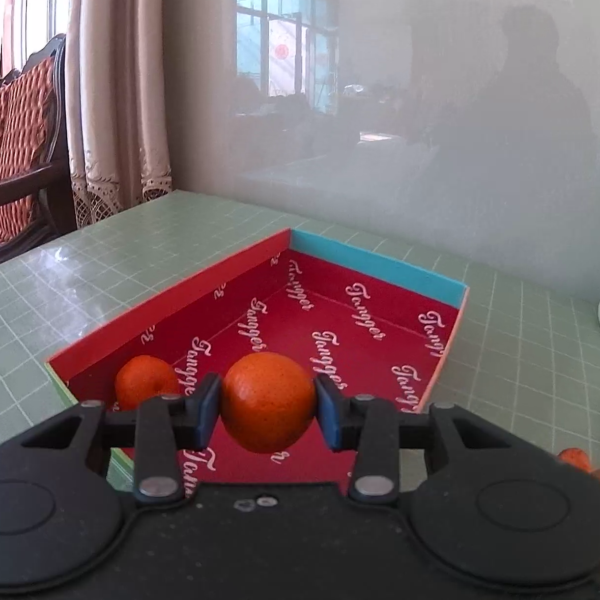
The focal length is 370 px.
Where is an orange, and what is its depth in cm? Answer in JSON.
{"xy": [269, 399], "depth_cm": 11.1}
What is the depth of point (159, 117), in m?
0.581
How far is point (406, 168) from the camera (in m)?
0.436
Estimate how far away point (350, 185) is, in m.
0.494
